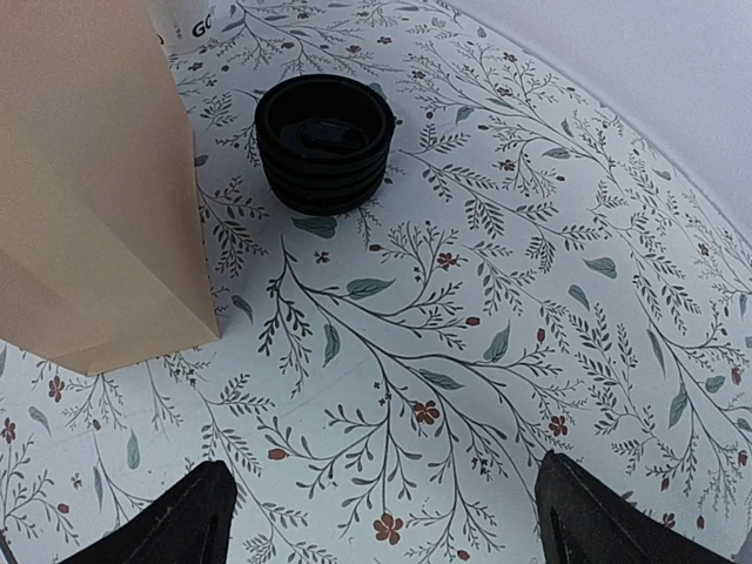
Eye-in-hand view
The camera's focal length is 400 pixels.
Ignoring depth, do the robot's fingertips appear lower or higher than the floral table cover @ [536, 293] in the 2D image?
lower
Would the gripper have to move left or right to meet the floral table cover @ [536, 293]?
right
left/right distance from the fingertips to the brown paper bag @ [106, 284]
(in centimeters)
left: 12.1cm
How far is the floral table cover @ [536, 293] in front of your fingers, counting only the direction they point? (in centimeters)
18.0cm
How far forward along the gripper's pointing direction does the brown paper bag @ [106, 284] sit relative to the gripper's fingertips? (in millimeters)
71mm
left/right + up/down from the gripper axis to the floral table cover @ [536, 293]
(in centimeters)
right: 11.3cm, down: 3.8cm
